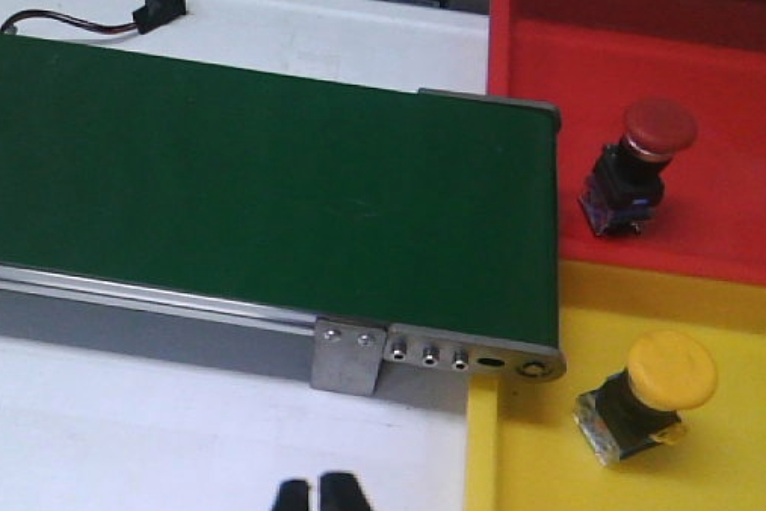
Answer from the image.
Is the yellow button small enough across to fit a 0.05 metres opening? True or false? True.
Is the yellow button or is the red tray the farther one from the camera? red tray
